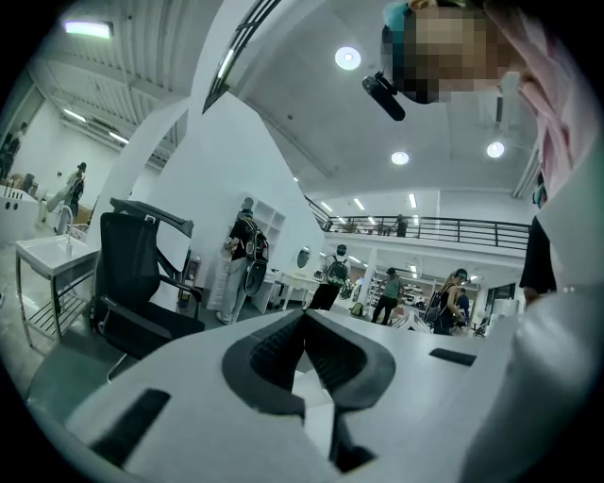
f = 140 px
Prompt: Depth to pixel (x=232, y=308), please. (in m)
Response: 1.65 metres

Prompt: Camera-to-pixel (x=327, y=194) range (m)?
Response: 7.55 metres

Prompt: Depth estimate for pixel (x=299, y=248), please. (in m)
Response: 3.47 metres

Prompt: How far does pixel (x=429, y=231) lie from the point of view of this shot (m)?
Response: 4.29 metres

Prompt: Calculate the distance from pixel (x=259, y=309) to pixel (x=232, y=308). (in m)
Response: 0.85 metres

